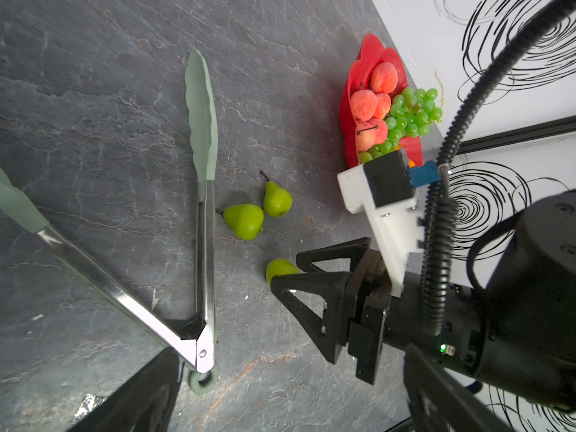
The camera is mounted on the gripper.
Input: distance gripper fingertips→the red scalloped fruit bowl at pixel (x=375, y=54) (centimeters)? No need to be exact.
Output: 41
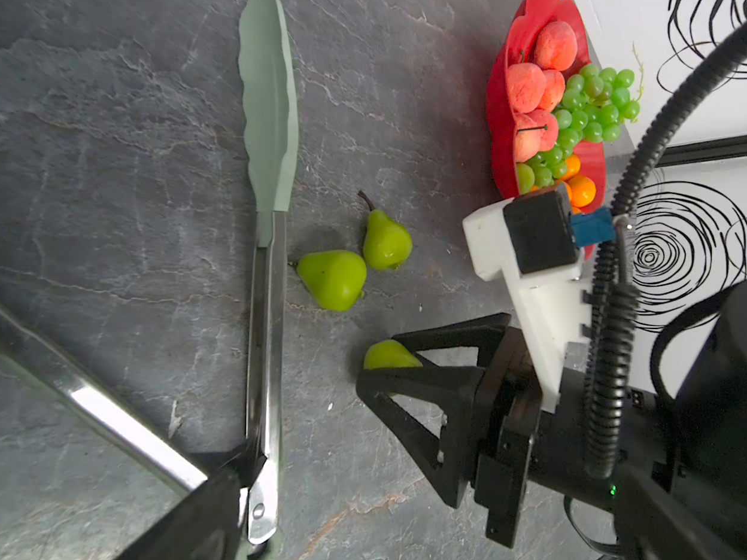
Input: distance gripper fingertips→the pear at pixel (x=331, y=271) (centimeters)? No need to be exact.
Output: 12
